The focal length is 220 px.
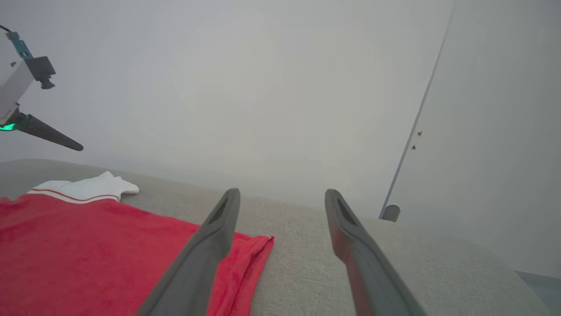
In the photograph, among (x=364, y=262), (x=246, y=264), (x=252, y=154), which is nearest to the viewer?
(x=364, y=262)

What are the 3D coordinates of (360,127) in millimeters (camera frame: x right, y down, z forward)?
(190, -68, 511)

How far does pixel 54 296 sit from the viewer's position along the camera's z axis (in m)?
0.206

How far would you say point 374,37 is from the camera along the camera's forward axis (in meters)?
0.424

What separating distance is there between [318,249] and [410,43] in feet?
1.404

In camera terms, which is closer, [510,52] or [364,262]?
[364,262]

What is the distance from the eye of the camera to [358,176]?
560 millimetres

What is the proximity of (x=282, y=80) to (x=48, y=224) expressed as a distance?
479 mm

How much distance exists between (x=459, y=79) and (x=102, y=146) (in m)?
0.968

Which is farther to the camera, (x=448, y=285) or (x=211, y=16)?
(x=211, y=16)

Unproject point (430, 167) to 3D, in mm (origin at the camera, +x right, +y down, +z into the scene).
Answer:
(396, 30, 561)

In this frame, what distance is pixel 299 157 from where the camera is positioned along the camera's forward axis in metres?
0.568

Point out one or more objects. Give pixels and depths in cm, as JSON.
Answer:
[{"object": "small dark post", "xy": [389, 213], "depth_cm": 63.8}]

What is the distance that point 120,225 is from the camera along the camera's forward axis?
301 mm

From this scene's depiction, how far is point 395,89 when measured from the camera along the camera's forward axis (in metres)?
0.464

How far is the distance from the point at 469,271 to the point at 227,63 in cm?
58.2

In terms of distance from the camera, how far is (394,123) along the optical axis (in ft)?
1.621

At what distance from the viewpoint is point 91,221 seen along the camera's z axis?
11.88 inches
